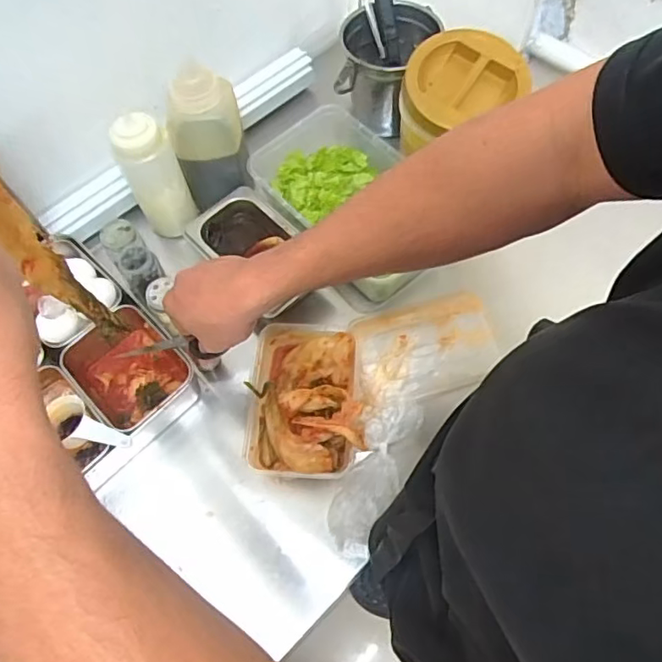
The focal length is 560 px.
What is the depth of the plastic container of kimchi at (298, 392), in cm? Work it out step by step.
Opposite edges: (306, 326), (306, 477)
True span ≈ 16.6 cm
Span in pixels = 477 − 326 = 151 px
Distance from the camera = focal length × true span / span in pixels = 560 × 16.6 / 151 = 61.6 cm
